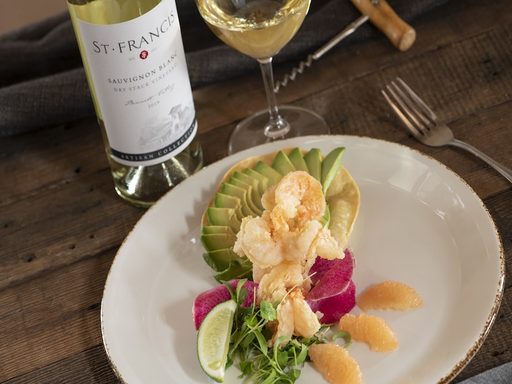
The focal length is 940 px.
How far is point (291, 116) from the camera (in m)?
0.957
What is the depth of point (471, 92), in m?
0.934
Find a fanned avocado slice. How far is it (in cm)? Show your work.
Pixel: (331, 167)
Endpoints: (324, 194), (339, 147)
Size in pixels = sqrt((339 - 324)^2 + (194 - 147)^2) = 49 px
True size: about 4.3 cm
Depth = focal length * true size / size in pixels = 940 * 4.3 / 49 = 82.5 cm
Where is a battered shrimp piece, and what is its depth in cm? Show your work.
Pixel: (296, 201)
Endpoints: (277, 230), (313, 177)
Size in pixels = sqrt((313 - 277)^2 + (230 - 177)^2) = 64 px
True size: about 5.0 cm
Depth = focal length * true size / size in pixels = 940 * 5.0 / 64 = 73.4 cm
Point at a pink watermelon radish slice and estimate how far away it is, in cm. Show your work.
Pixel: (331, 276)
Endpoints: (307, 300), (353, 254)
Size in pixels = sqrt((353 - 307)^2 + (300 - 254)^2) = 65 px
True size: about 5.1 cm
Depth = focal length * true size / size in pixels = 940 * 5.1 / 65 = 73.8 cm
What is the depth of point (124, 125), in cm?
82.2
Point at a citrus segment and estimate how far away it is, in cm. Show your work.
Pixel: (390, 297)
Endpoints: (357, 299), (420, 296)
Size in pixels = sqrt((420 - 357)^2 + (299 - 296)^2) = 63 px
True size: about 5.0 cm
Depth = focal length * true size / size in pixels = 940 * 5.0 / 63 = 74.6 cm
